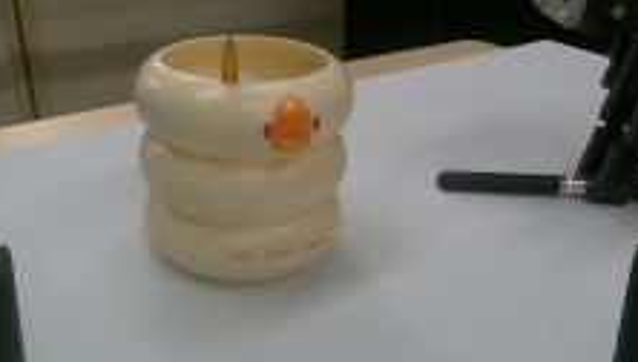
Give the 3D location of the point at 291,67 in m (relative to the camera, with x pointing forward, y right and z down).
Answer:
(0.329, -0.015, -0.058)

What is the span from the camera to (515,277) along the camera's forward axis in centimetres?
32.3

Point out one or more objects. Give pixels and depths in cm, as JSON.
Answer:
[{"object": "small orange duck", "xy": [291, 124], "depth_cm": 25.8}]

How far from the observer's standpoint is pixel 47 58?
144.8 cm

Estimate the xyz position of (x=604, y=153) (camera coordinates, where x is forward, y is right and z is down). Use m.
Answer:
(0.398, 0.171, -0.016)

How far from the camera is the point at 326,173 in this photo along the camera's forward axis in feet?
0.957

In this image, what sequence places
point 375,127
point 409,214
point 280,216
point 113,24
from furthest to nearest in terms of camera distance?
point 113,24 → point 375,127 → point 409,214 → point 280,216

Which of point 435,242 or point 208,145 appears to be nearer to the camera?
point 208,145

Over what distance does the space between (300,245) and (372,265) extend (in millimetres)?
48

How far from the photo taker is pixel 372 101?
21.36 inches

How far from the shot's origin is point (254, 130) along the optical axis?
0.257 m

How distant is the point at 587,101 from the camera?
0.564 m

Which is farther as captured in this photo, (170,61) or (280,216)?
(170,61)

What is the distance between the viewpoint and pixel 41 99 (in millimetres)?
1475

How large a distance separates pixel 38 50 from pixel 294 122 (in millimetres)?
1367

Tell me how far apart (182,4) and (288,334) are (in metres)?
1.499

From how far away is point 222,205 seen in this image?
0.273 m

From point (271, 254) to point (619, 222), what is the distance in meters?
0.217
